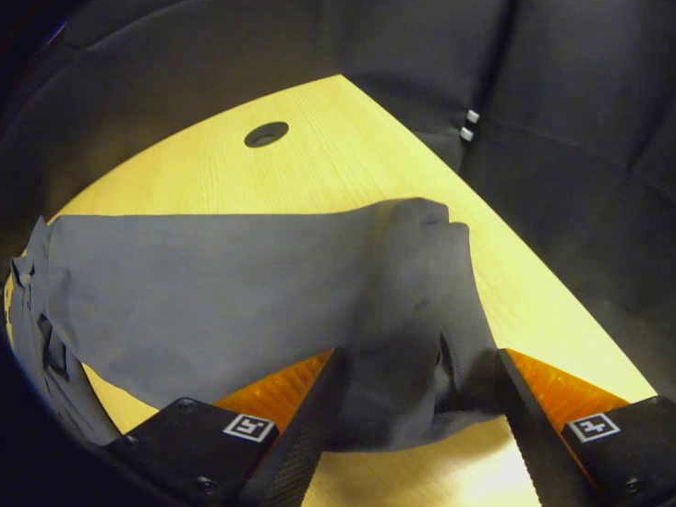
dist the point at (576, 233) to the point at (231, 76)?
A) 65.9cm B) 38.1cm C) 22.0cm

A

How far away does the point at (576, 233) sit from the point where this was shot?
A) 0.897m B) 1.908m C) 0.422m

C

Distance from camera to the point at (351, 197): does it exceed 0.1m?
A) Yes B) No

A

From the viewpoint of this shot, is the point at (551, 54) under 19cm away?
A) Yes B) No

B

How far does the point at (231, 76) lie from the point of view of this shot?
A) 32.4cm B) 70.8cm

A

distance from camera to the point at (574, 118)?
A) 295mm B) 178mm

A

